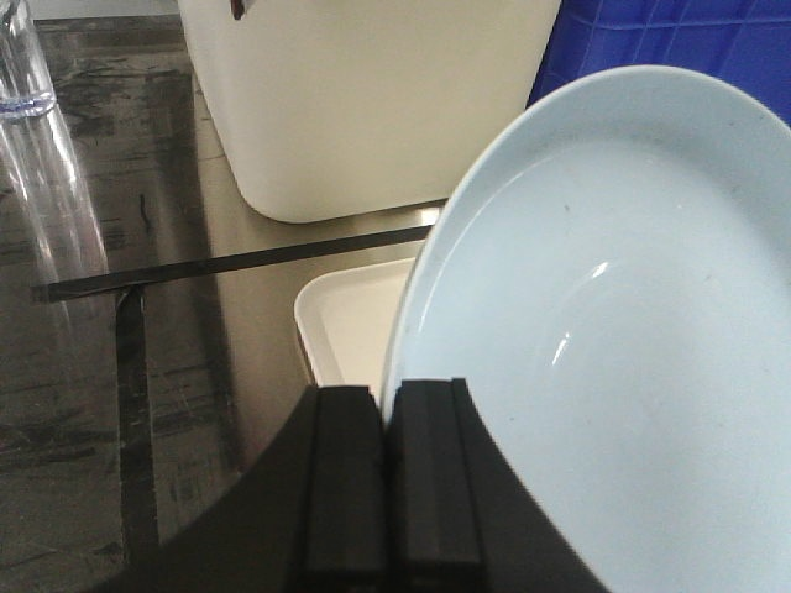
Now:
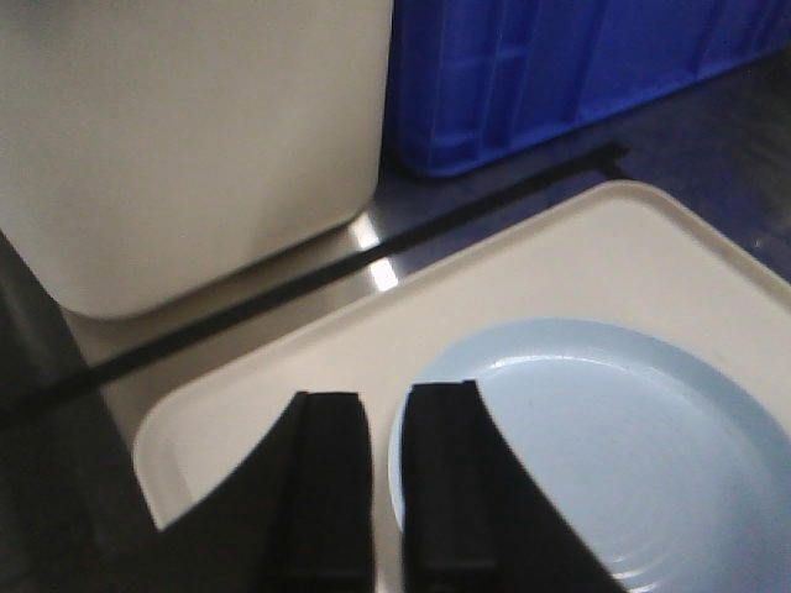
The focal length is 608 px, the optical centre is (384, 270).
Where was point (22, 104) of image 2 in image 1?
[293, 30]
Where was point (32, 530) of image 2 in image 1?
[214, 341]
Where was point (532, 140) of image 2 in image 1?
hidden
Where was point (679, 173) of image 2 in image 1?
hidden
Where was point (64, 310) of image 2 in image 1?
[246, 210]
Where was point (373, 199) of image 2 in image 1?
hidden
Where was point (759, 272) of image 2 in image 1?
out of view
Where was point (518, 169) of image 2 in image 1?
hidden
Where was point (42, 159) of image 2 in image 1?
[289, 75]
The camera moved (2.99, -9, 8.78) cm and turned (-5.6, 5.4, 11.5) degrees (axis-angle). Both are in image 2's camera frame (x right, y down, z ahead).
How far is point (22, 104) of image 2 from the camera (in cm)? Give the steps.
Same point in image 1: (293, 30)
Lens distortion: small
With the camera's turn undone = (293, 30) rotated by (5.6, -5.4, -11.5) degrees = (172, -17)
Disparity in x = 172 - 22 = 150 px
Pixels from centre = 172 - 384 = -212 px
Depth = (focal length × move right - pixels from centre × move ahead) / disparity = (608 × 2.99 - (-212) × 8.78) / 150 = (1817.92 - (-1861.36)) / 150 = 3679.28 / 150 = 24.5 cm
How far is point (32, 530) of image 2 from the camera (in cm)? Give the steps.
Same point in image 1: (214, 341)
Lens distortion: small
With the camera's turn undone = (214, 341) rotated by (5.6, -5.4, -11.5) degrees = (165, 322)
Disparity in y = 322 - 530 = -208 px
Pixels from centre = 322 - 270 = 52 px
Depth = (focal length × move down - pixels from centre × move ahead) / disparity = (608 × (-9) - 52 × 8.78) / (-208) = (-5472 - 456.56) / (-208) = -5928.56 / (-208) = 28.5 cm
